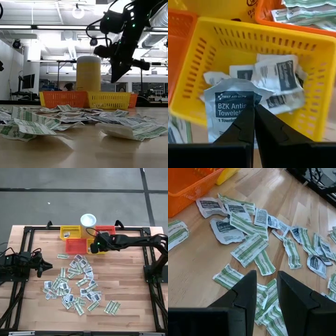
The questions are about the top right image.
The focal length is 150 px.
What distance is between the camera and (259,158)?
190mm

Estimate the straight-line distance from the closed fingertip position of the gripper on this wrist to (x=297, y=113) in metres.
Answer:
0.089

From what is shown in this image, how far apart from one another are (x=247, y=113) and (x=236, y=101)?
18 millimetres

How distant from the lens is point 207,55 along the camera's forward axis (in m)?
0.194

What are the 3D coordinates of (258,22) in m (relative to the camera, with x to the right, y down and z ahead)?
(0.007, -0.063, 0.157)

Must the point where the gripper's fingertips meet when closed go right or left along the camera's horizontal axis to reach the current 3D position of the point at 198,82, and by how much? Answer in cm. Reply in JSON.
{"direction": "left", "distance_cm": 7.1}

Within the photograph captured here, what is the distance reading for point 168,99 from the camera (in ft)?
0.504

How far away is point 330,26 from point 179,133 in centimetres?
23.5

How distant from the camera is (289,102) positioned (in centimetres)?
17.6

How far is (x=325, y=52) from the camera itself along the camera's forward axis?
15.6cm

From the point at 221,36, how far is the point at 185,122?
0.129 m

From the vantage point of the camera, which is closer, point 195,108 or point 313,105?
point 313,105

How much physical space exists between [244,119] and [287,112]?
119mm

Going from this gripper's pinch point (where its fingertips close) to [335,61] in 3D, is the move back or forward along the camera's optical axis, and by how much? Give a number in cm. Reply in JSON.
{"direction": "forward", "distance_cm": 3.1}

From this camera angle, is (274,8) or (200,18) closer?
(200,18)

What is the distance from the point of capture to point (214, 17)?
0.165m

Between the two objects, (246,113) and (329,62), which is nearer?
(246,113)

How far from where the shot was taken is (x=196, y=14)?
162 millimetres

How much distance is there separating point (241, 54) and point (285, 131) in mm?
158

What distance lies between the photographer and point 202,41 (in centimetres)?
17.9

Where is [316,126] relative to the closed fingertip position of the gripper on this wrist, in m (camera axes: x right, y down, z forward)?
(0.055, 0.019, 0.029)

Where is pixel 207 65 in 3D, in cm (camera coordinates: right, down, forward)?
(-5.9, -2.5, 20.0)

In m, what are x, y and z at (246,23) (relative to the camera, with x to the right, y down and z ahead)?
(-0.006, -0.062, 0.157)

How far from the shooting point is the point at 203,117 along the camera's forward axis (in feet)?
0.529

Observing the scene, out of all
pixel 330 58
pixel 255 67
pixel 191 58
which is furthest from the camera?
pixel 255 67

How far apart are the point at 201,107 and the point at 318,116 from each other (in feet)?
0.437

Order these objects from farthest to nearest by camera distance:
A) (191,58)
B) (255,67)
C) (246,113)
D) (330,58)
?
(255,67)
(191,58)
(330,58)
(246,113)
